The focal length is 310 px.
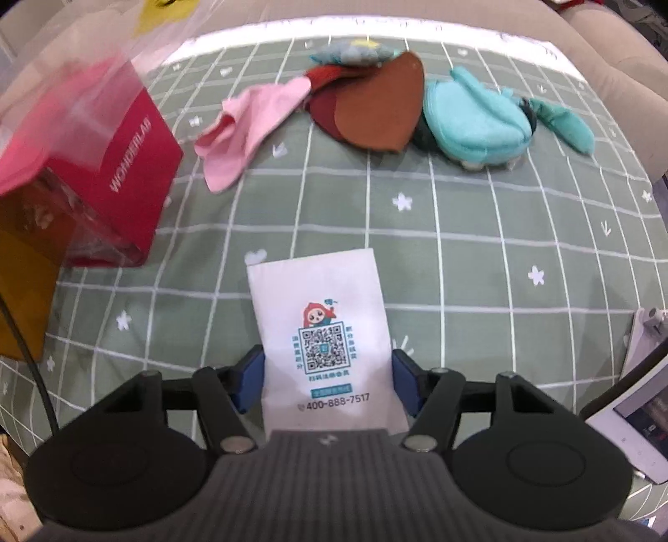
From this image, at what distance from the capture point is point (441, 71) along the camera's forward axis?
0.261 m

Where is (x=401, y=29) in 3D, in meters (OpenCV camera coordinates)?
(0.095, -0.336, 0.305)

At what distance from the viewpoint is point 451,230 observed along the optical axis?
19.7 cm

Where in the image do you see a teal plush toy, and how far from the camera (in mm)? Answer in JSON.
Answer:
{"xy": [476, 121], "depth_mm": 192}

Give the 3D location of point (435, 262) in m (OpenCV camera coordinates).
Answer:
(0.067, -0.013, 0.190)

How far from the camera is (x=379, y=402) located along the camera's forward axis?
128mm

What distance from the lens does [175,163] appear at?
0.230 m

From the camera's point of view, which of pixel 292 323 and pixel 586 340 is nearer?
pixel 292 323

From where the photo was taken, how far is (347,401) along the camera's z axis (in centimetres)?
12.8

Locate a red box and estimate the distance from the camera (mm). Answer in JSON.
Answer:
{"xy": [138, 166], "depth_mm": 182}

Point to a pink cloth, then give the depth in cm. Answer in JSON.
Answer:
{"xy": [246, 121], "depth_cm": 22.1}

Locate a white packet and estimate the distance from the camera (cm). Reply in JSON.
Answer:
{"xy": [317, 299], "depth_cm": 14.1}

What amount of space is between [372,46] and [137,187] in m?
0.233

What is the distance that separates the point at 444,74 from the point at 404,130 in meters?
0.156

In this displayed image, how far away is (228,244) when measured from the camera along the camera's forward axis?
20.6cm

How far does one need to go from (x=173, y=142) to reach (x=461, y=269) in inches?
9.66

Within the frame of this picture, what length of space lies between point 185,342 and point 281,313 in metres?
0.088

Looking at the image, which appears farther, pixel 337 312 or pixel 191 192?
pixel 191 192

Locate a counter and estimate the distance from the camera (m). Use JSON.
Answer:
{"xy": [502, 250], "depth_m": 0.189}

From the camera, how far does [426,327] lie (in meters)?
0.178

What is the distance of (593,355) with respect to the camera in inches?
6.18

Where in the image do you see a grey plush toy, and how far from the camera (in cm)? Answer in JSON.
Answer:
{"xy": [350, 52], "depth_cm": 21.8}

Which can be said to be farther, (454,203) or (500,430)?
(454,203)
